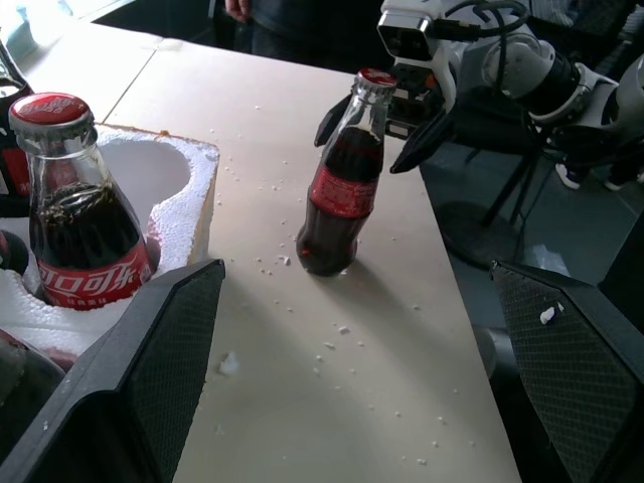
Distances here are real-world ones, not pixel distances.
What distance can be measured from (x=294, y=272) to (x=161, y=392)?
0.293m

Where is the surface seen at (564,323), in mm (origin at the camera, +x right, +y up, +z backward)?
(45, -15, -73)

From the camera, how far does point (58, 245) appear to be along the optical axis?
0.581 feet

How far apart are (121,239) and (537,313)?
18.1cm

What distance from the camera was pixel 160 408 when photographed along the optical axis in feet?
0.214

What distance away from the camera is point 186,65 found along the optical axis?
2.030 feet

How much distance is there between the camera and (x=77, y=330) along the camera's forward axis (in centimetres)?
18.2

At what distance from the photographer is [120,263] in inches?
7.65

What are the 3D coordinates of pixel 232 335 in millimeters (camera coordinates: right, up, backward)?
(-67, -69, -299)

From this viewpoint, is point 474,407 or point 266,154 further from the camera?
point 266,154

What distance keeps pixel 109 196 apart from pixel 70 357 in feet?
0.242

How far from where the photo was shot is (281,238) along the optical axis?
15.13 inches

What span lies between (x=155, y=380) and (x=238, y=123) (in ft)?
1.642

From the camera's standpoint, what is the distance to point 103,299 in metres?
0.196

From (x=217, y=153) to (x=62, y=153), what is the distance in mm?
138

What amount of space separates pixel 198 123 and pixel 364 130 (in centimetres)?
29.9

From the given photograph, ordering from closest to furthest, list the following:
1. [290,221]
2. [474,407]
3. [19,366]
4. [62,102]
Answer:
[19,366] < [62,102] < [474,407] < [290,221]

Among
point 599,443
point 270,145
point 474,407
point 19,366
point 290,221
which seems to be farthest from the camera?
point 270,145

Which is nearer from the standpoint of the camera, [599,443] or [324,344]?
[599,443]

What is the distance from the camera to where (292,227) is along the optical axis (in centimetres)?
39.8

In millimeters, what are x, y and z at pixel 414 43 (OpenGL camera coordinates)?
(72, 157, -308)

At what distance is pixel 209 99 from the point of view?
0.555 m

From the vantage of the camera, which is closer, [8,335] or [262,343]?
[8,335]
